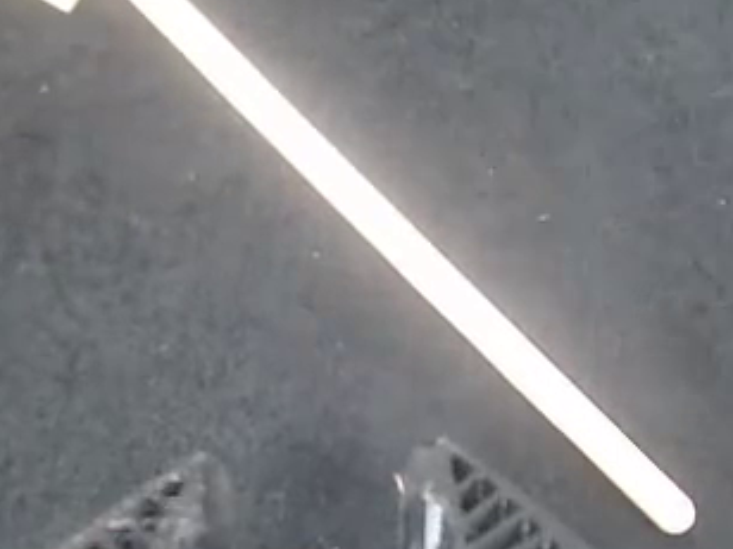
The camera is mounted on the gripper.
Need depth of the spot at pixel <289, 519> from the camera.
Roughly 14.7cm
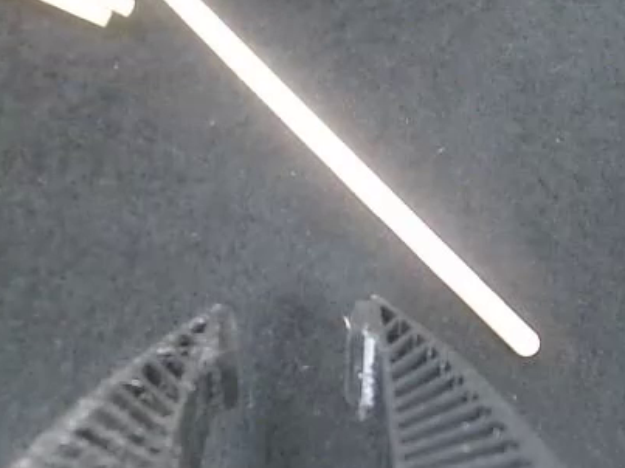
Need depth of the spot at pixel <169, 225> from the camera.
Roughly 15.0cm
